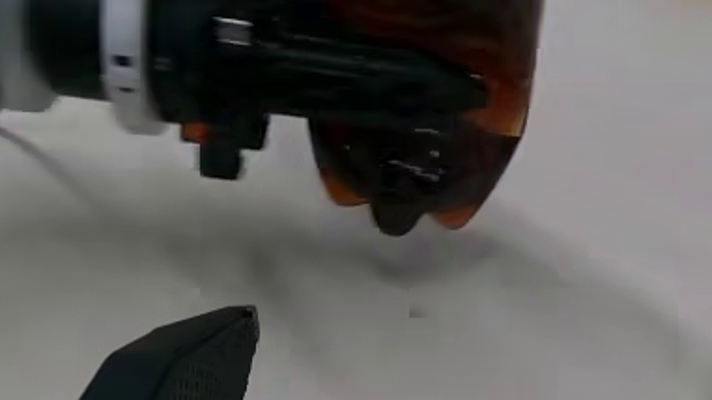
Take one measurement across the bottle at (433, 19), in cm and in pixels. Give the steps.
Actual size ≈ 6.8 cm
Endpoints: (334, 6), (539, 33)
Apparent size = √((539 - 334)² + (33 - 6)²) = 207 px
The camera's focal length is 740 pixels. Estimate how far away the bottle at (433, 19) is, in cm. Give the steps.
Distance = focal length · actual size / apparent size = 740 · 6.8 / 207 = 24.3 cm
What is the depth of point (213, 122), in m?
0.24
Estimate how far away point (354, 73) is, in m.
0.23
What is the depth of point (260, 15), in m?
0.23
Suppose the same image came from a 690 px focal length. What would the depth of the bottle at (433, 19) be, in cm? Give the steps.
Distance = focal length · actual size / apparent size = 690 · 6.8 / 207 = 22.7 cm
